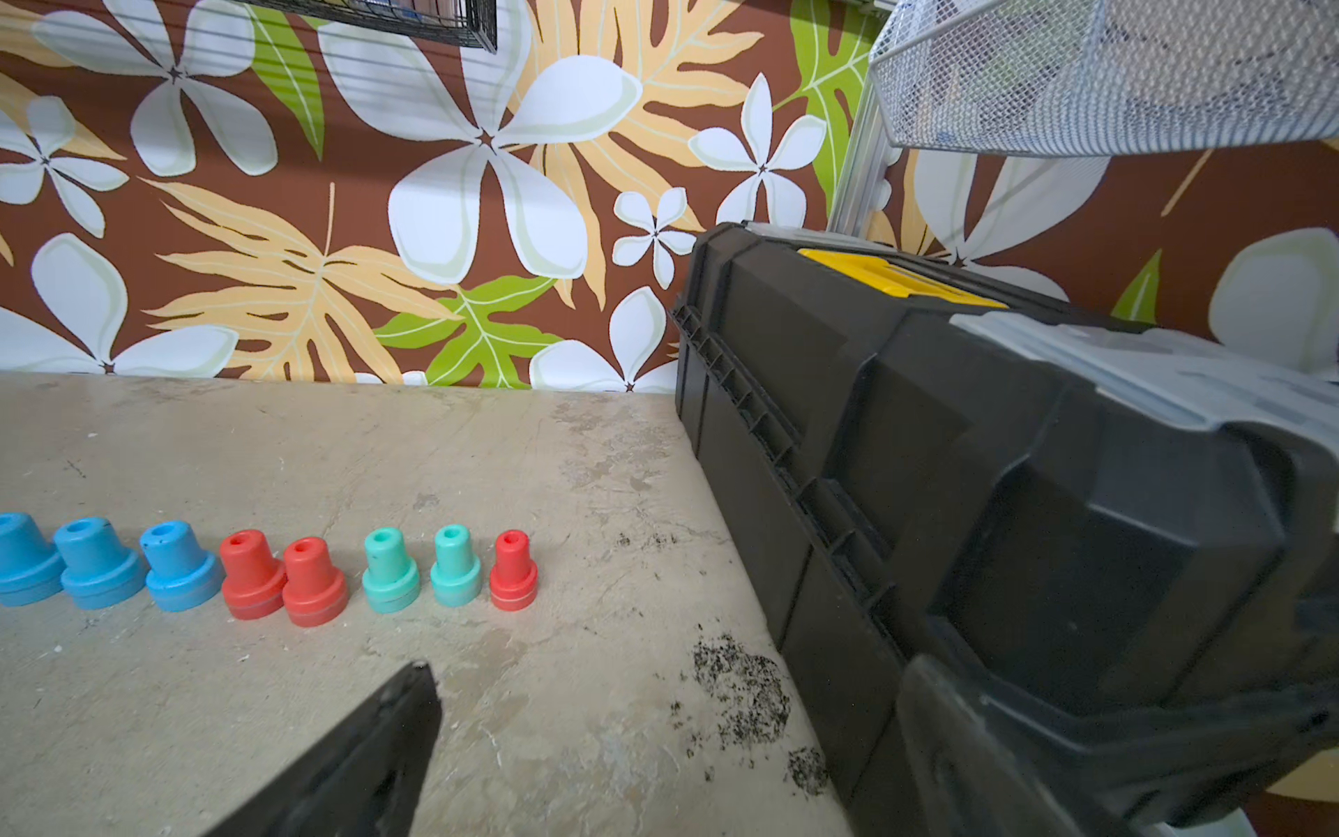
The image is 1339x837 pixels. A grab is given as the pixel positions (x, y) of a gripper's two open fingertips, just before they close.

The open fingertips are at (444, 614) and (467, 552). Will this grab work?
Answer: Yes

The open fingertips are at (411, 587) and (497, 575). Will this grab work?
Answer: No

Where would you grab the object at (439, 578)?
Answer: [[448, 624], [475, 545]]

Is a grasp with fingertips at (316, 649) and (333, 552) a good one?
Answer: Yes

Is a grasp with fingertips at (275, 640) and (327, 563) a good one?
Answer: Yes

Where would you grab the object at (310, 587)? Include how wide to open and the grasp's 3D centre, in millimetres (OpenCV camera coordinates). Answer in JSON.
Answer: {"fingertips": [[277, 656], [348, 552]], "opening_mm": 63, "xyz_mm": [-181, 88, 242]}

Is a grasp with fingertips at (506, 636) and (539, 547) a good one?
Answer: Yes

